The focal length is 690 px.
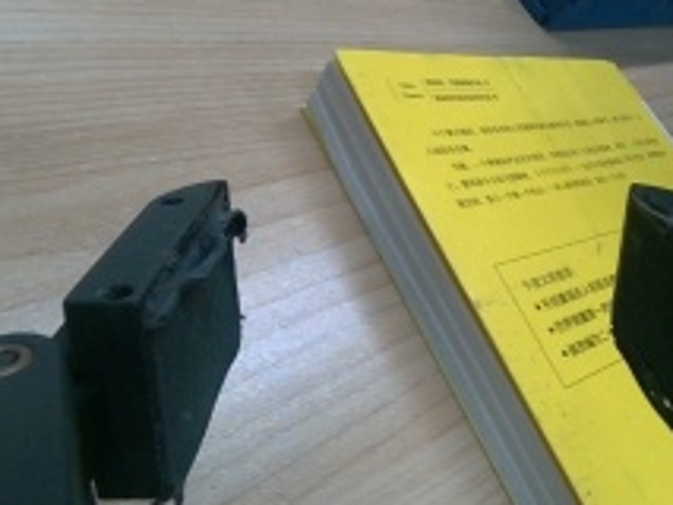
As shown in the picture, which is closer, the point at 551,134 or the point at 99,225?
the point at 99,225

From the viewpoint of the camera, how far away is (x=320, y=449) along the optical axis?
5.76 inches

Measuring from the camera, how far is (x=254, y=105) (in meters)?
0.19

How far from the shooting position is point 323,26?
8.89 inches

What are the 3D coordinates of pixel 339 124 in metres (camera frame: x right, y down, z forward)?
(0.001, -0.035, 0.189)

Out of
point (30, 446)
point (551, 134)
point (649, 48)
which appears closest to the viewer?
point (30, 446)

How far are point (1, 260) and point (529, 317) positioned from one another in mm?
117

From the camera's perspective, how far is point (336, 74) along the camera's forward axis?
0.18 m

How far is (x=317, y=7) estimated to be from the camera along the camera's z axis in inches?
9.05

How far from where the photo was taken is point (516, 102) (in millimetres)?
215

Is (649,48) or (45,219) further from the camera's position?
(649,48)

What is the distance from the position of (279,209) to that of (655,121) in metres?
0.16

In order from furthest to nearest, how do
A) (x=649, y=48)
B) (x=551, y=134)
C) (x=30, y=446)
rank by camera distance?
(x=649, y=48) → (x=551, y=134) → (x=30, y=446)

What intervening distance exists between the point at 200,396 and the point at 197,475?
0.05m

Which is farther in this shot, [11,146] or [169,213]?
[11,146]

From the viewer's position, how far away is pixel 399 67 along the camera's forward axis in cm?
19.4

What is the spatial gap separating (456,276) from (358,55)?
2.73 inches

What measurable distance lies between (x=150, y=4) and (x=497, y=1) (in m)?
0.15

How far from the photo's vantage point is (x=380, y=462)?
0.15 metres

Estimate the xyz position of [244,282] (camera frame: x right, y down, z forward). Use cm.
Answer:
(-2.1, 0.7, 16.1)

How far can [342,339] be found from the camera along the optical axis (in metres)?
0.16

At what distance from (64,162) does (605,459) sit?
13.9cm

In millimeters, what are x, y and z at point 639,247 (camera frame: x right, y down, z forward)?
(43, -1, 94)
